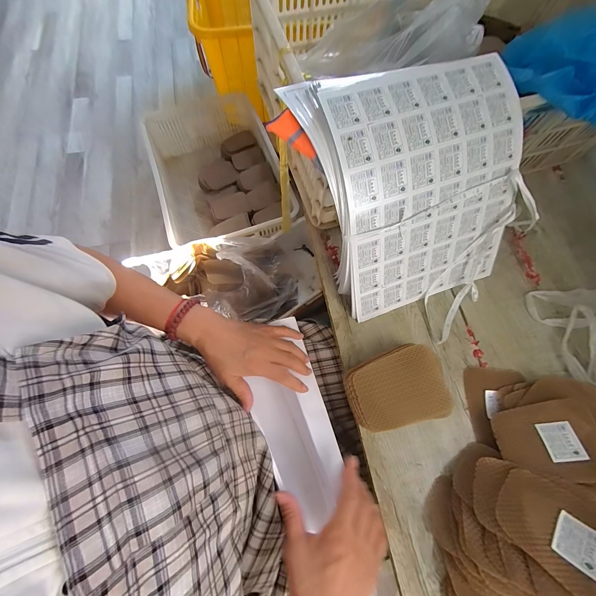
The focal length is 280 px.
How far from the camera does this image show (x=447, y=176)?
1.193 ft

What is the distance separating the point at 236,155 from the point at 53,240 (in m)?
1.08

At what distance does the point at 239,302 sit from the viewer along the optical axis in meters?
0.73

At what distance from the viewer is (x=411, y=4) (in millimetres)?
526

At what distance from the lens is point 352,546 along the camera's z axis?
28.7cm

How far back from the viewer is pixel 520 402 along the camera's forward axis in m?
0.41

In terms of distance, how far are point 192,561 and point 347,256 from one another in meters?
0.34

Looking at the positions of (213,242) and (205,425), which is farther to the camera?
(213,242)

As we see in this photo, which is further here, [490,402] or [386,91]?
[490,402]

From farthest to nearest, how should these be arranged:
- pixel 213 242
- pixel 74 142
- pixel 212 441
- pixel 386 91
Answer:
pixel 74 142 > pixel 213 242 > pixel 386 91 > pixel 212 441

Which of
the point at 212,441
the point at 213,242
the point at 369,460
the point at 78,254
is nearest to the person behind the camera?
the point at 212,441

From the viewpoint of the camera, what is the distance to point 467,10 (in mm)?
382

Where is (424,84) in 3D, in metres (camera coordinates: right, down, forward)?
(0.158, -0.267, 0.349)

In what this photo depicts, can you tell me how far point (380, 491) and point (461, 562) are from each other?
108mm

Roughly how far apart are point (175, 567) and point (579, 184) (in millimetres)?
899

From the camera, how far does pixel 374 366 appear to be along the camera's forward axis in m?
0.40

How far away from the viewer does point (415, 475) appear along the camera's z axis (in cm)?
39.0

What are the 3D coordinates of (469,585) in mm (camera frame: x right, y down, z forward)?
(201, 337, 329)

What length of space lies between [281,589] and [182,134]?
1577 mm

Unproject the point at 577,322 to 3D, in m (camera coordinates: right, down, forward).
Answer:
(0.469, 0.041, 0.471)

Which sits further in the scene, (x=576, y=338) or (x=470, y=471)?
(x=576, y=338)

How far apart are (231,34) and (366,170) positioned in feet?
3.54

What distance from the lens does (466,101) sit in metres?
0.35
